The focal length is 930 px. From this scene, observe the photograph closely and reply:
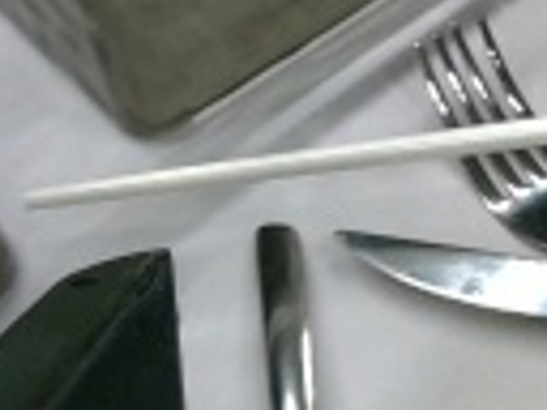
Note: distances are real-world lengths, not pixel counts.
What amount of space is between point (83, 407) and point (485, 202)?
150 millimetres

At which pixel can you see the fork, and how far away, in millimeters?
(523,164), 216 millimeters

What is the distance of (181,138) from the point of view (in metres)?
0.233

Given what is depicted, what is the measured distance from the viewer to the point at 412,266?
19.9 centimetres

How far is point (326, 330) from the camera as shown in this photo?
0.653 ft

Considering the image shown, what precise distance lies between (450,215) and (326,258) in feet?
0.101

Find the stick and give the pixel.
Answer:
(429, 147)

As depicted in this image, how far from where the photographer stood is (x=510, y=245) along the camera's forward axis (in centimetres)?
20.7

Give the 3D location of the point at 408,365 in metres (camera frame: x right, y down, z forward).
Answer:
(0.029, 0.034, 0.192)

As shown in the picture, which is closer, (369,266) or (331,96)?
(369,266)

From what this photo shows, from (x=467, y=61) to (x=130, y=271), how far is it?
0.159m

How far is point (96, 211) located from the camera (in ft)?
0.729

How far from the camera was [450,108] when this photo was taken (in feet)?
0.741

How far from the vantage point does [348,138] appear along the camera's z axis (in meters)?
0.229

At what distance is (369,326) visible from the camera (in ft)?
0.651

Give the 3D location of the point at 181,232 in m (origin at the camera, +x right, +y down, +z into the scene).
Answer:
(-0.020, 0.007, 0.217)

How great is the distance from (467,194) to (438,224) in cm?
1.1
